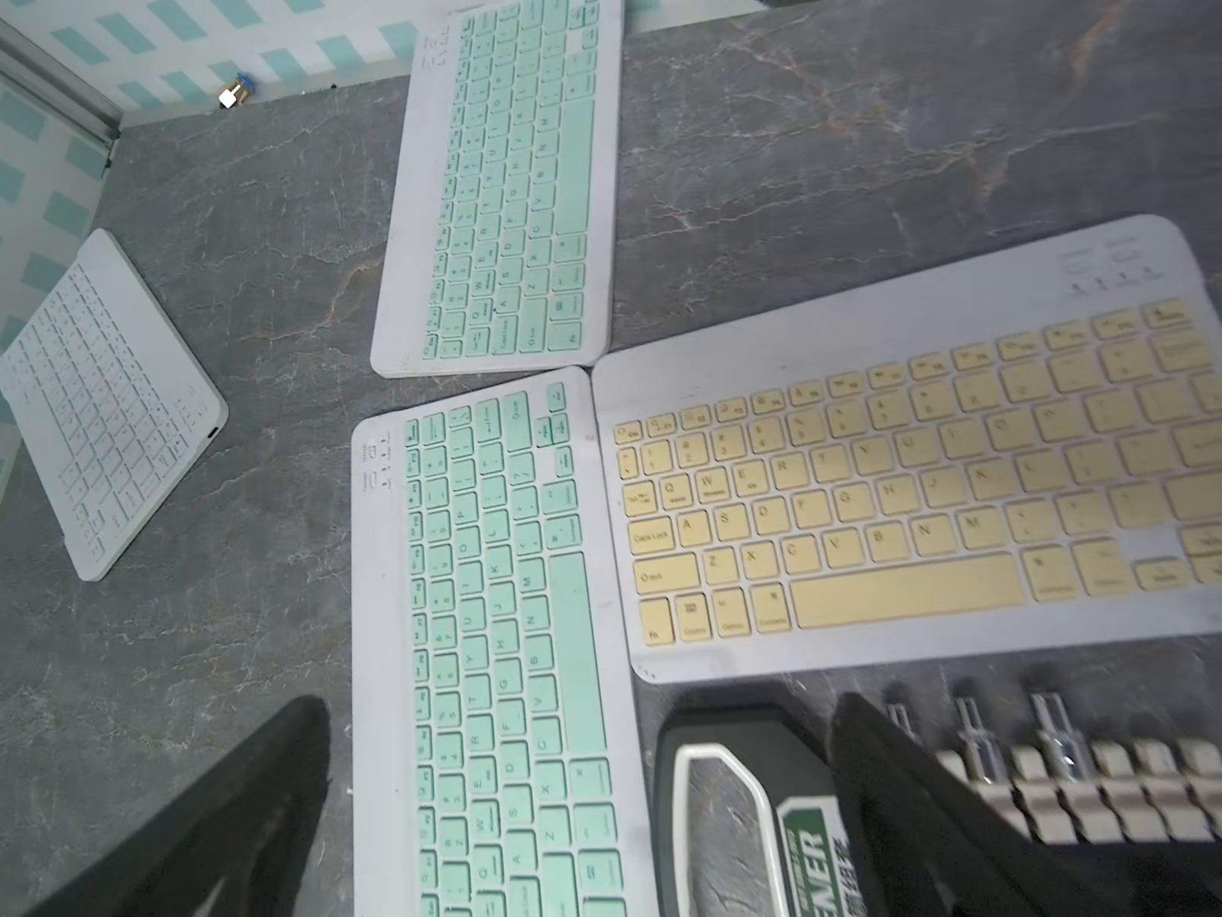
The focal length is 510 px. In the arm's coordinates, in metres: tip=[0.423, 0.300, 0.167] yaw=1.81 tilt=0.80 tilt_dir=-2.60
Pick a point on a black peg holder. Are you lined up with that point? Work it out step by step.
Black peg holder: pixel (1184, 876)
Going straight down, the gripper lands at: (678, 664)
Gap right in the image ≈ 0.158 m
Gap up in the image ≈ -0.053 m
Image right, in the arm's axes = (cos(yaw), sin(yaw)) = (cos(1.81), sin(1.81)) = (-0.237, 0.972)
Image up, in the arm's axes = (-sin(yaw), cos(yaw)) = (-0.972, -0.237)
Move = gap right * image right + gap up * image up = 0.158 * (-0.237, 0.972) + (-0.053) * (-0.972, -0.237) = (0.014, 0.166) m
Goal = tip + move = (0.423, 0.300) + (0.014, 0.166) = (0.437, 0.466) m
Length of the move = sqrt(0.014^2 + 0.166^2) = 0.167 m
Lined up (within 0.02 m)? 0.167 >= 0.02, so no
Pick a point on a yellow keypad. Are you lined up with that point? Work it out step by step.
Yellow keypad: pixel (929, 476)
Going straight down, the gripper lands at: (678, 664)
Gap right in the image ≈ 0.109 m
Gap up in the image ≈ 0.073 m
Image right, in the arm's axes = (cos(yaw), sin(yaw)) = (cos(1.81), sin(1.81)) = (-0.237, 0.972)
Image up, in the arm's axes = (-sin(yaw), cos(yaw)) = (-0.972, -0.237)
Move = gap right * image right + gap up * image up = 0.109 * (-0.237, 0.972) + 0.073 * (-0.972, -0.237) = (-0.097, 0.089) m
Goal = tip + move = (0.423, 0.300) + (-0.097, 0.089) = (0.326, 0.389) m
Length of the move = sqrt((-0.097)^2 + 0.089^2) = 0.132 m
Lined up (within 0.02 m)? 0.132 >= 0.02, so no
